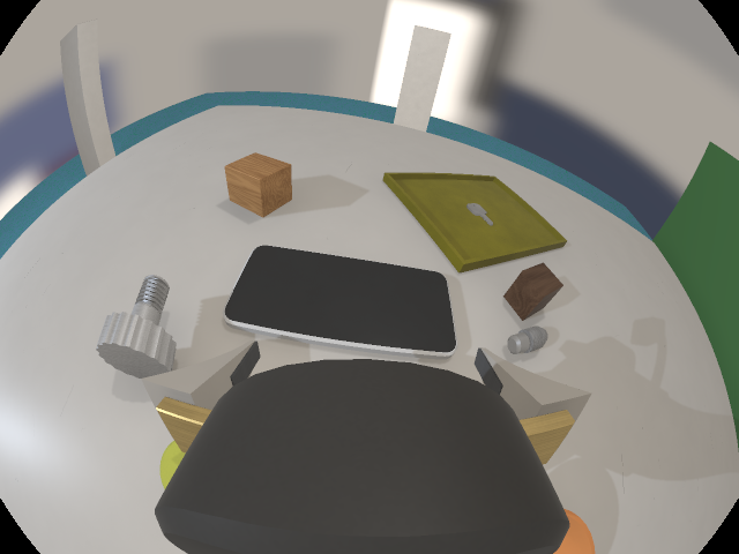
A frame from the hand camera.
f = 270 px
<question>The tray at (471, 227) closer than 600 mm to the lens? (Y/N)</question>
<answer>Y.</answer>
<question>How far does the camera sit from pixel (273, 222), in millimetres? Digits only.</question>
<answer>231</answer>
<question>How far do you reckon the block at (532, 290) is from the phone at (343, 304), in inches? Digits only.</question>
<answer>5.7</answer>
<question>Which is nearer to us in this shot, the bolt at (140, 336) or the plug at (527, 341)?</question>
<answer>bolt</answer>
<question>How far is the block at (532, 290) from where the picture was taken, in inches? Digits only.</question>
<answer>7.2</answer>
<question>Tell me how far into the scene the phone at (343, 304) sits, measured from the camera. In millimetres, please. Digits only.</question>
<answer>172</answer>
